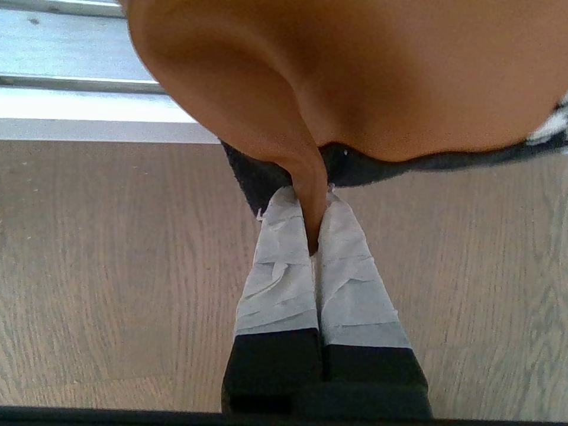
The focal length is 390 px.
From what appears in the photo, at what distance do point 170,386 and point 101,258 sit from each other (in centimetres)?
14.2

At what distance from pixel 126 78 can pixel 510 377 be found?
50.7 cm

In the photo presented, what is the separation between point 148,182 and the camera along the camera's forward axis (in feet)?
1.004

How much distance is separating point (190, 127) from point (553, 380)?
0.518 meters

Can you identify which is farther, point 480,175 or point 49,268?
point 480,175

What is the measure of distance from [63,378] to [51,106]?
24.6 cm

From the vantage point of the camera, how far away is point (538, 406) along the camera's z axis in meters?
0.477

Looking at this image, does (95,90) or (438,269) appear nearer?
(95,90)

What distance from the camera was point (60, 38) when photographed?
209 millimetres

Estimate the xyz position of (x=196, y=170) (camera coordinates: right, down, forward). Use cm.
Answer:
(-7.2, -3.5, 31.2)

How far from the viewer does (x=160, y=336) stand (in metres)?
0.342

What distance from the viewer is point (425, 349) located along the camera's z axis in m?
0.416

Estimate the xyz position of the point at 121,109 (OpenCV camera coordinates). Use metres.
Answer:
(-0.098, -0.062, 0.227)

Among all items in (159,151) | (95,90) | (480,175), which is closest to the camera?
(95,90)

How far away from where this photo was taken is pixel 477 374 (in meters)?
0.441

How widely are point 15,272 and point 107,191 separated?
0.100 metres

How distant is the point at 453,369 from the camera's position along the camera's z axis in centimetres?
43.1

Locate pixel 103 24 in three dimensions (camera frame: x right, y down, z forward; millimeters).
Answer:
(-102, -106, 212)

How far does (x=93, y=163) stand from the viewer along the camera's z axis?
292mm

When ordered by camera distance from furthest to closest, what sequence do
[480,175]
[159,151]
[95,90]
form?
[480,175] → [159,151] → [95,90]

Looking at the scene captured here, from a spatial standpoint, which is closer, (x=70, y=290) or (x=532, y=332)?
(x=70, y=290)

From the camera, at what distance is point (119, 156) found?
29.5 centimetres

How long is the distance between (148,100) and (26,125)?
7.4 centimetres
